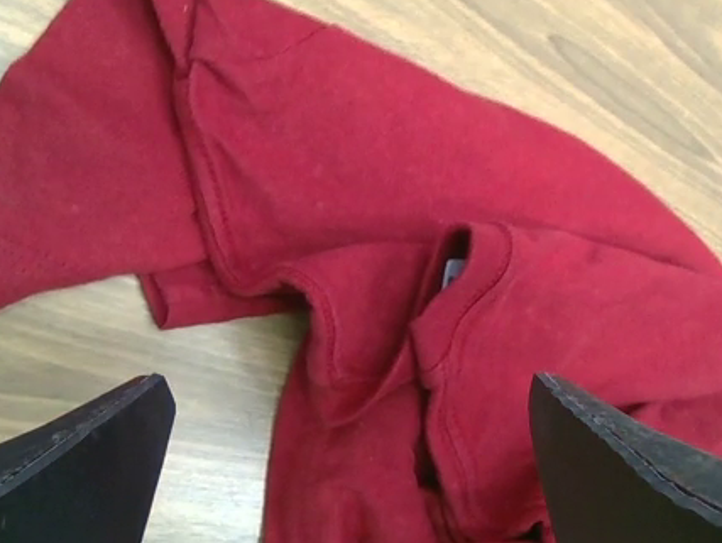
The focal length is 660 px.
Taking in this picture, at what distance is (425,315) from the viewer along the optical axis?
0.249m

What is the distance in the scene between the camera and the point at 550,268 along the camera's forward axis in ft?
0.914

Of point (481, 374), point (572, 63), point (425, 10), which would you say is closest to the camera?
point (481, 374)

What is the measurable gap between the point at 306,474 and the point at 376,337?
0.061 meters

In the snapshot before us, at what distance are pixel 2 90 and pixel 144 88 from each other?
0.044 meters

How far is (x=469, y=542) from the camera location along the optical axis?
27.0 centimetres

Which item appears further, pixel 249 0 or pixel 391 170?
pixel 391 170

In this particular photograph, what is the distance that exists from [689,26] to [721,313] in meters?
0.174

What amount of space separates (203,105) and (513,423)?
6.94 inches

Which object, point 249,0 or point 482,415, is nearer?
point 249,0

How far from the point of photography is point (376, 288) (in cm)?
25.1

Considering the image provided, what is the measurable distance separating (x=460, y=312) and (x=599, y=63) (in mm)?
182

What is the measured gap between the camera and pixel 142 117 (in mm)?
233

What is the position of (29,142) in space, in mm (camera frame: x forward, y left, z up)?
(217, 107, 41)

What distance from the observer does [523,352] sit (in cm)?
27.5

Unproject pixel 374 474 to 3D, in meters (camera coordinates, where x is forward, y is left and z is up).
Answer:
(0.254, -0.005, -0.079)

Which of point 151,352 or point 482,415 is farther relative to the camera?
point 482,415

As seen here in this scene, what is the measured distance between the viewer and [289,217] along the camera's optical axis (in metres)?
0.260

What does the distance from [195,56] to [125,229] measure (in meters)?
0.065

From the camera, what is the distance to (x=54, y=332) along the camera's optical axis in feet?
0.735

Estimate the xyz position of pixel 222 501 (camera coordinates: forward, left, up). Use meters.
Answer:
(0.255, 0.054, -0.090)

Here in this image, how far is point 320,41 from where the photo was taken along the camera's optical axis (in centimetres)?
26.5

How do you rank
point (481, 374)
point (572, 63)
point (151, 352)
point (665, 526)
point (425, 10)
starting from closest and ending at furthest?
point (665, 526) → point (151, 352) → point (481, 374) → point (425, 10) → point (572, 63)
